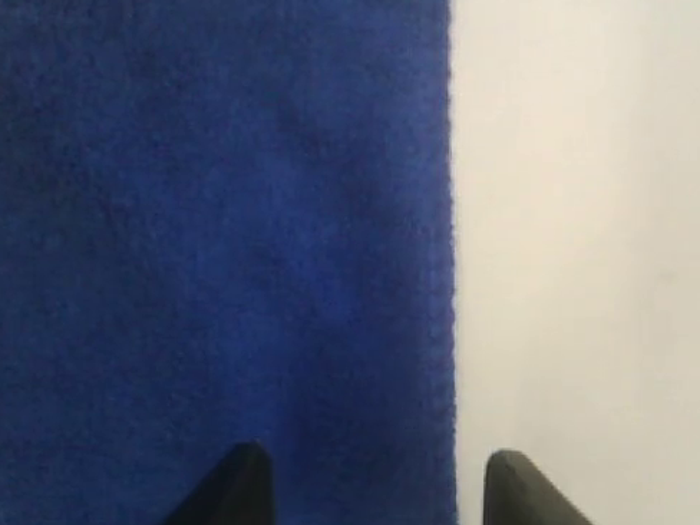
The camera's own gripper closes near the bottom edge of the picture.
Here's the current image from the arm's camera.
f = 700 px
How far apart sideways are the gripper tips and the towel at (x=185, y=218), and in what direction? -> left 3.2 centimetres
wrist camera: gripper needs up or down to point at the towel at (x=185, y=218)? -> up
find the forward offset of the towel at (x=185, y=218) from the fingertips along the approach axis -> 1.9 centimetres
